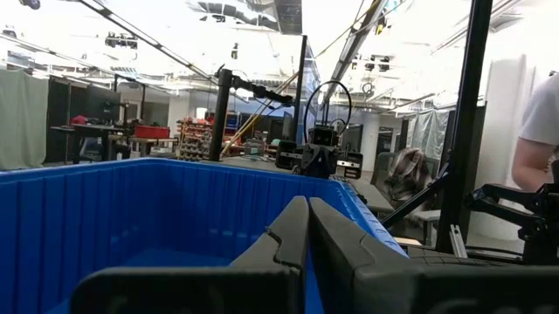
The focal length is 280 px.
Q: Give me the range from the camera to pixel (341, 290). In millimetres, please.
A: approximately 67 millimetres
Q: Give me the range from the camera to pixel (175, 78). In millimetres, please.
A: approximately 5126 millimetres
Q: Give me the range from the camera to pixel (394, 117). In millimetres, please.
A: approximately 4989 millimetres
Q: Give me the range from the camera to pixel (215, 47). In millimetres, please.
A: approximately 4984 millimetres
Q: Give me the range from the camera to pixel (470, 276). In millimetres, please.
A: approximately 35 millimetres
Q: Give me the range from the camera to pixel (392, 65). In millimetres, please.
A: approximately 4795 millimetres
